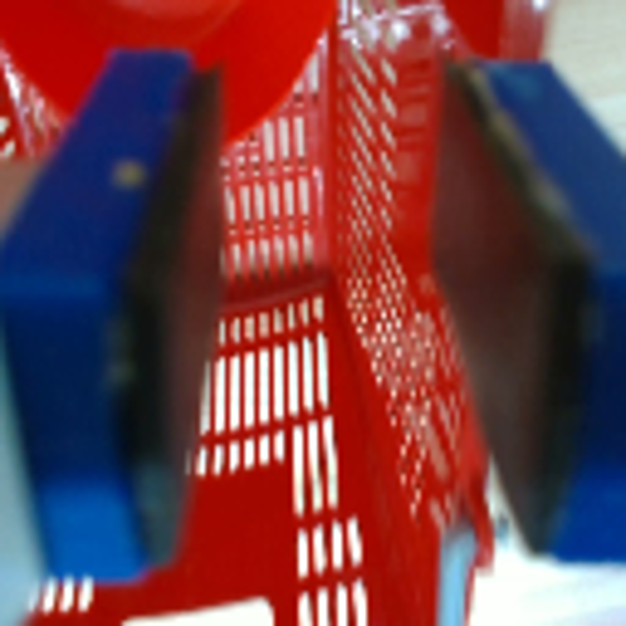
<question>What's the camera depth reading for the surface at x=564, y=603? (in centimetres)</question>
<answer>41.8 cm</answer>
